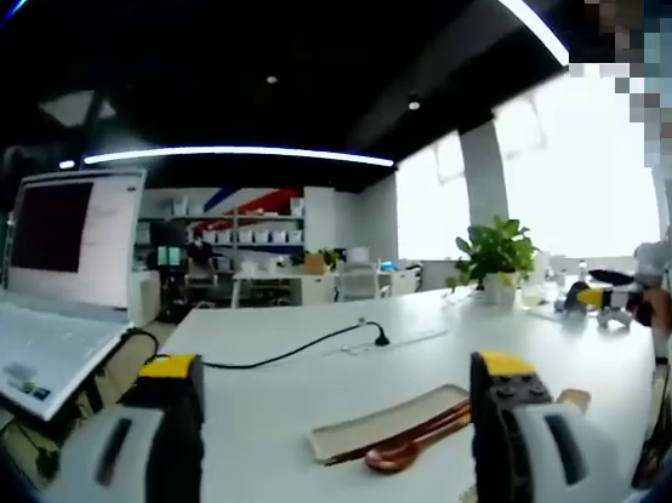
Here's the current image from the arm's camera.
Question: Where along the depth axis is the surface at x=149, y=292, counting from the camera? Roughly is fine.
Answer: 2.9 m from the camera.

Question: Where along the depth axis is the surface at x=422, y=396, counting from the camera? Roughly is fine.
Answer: 0.3 m from the camera.

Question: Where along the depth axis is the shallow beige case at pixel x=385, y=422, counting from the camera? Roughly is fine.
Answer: 0.3 m from the camera.

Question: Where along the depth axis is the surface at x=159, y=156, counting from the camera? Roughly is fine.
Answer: 3.6 m from the camera.

